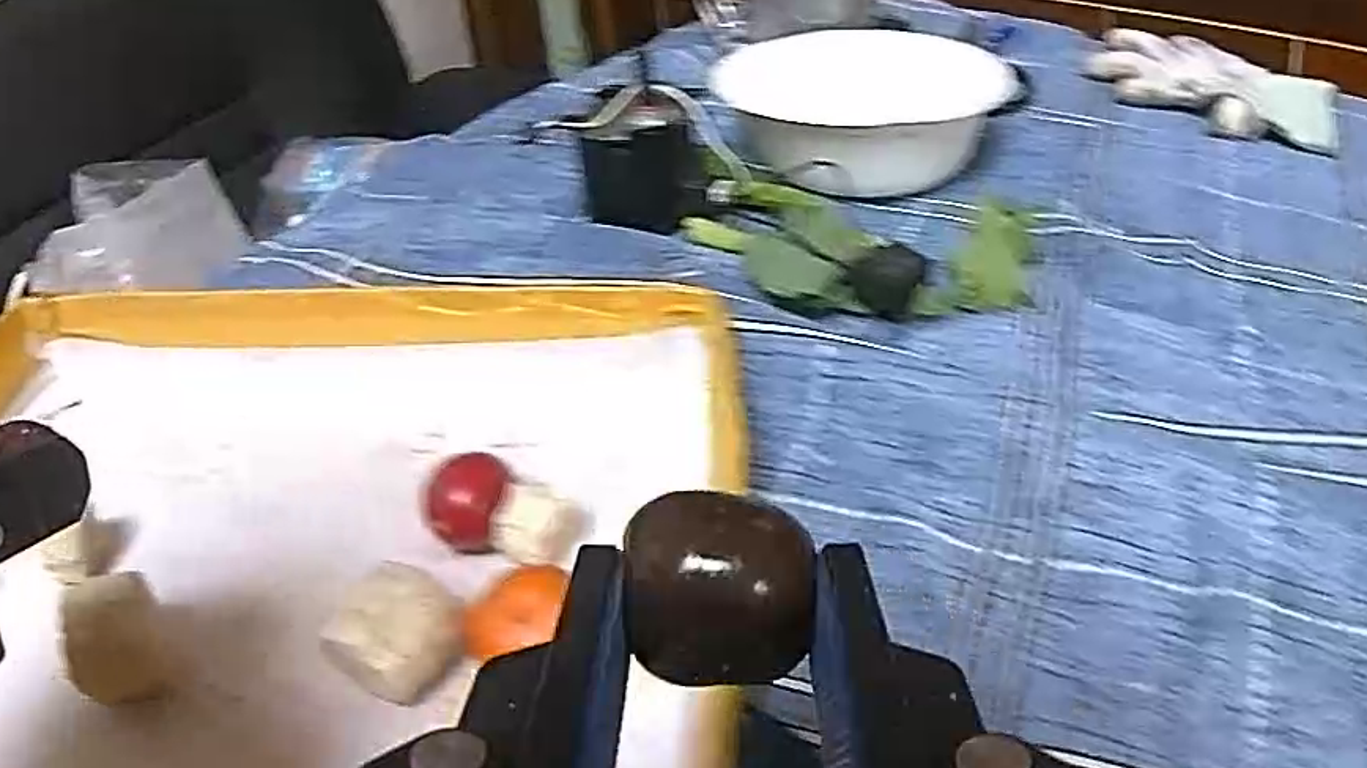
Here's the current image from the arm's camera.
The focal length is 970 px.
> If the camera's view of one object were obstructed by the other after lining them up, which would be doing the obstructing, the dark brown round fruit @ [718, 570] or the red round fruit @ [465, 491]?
the dark brown round fruit
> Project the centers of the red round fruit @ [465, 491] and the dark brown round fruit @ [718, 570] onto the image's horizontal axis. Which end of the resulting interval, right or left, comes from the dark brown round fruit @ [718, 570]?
right
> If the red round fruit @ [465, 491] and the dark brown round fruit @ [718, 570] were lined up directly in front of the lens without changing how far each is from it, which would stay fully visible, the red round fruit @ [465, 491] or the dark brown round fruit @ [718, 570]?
the dark brown round fruit
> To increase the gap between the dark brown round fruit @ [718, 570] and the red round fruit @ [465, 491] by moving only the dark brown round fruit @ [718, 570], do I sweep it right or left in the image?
right
